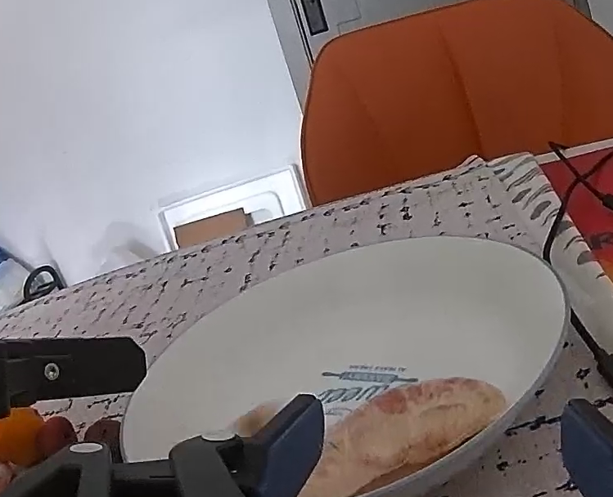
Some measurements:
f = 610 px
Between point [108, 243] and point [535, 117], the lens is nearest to point [535, 117].
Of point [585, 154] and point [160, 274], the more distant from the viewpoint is point [160, 274].
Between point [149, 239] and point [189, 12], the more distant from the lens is point [149, 239].
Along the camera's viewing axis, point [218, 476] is 0.083 m out.
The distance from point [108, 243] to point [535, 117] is 1.590 m.
